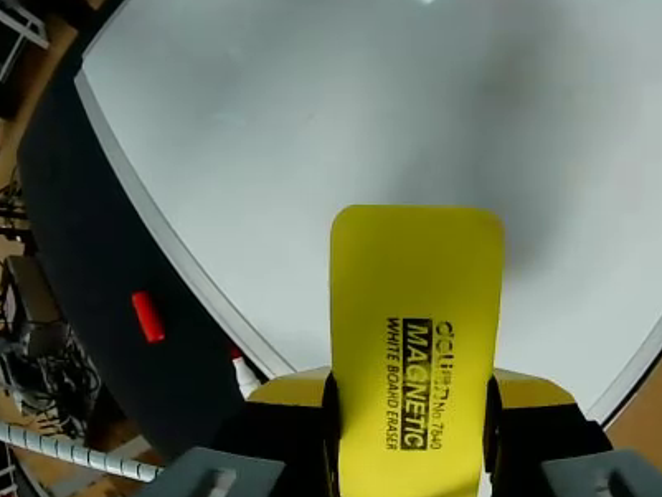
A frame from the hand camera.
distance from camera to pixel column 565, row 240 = 16.5 centimeters
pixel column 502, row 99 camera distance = 17.5 centimeters
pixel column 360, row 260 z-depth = 9.3 centimeters
